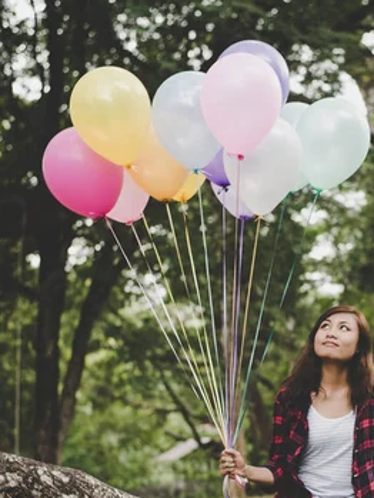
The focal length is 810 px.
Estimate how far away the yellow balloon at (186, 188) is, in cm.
399.2
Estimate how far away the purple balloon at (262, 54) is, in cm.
382.0
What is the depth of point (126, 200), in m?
4.078
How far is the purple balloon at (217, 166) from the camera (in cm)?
380.5
